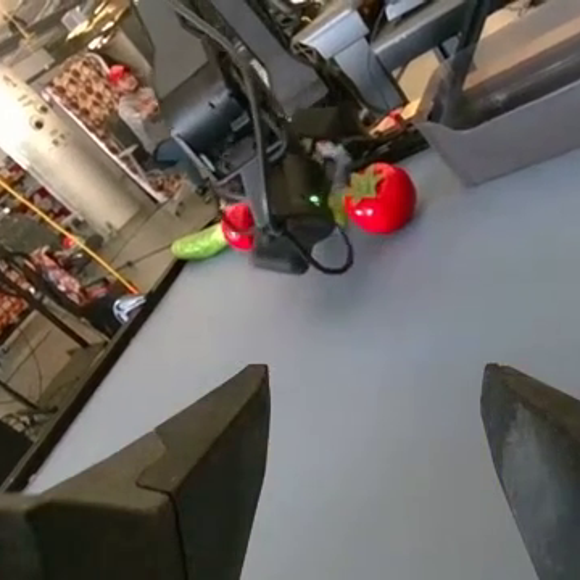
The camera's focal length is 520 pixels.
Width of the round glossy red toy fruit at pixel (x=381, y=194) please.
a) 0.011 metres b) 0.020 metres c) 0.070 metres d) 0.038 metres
c)
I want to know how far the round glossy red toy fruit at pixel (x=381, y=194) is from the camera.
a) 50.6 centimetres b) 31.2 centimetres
a)
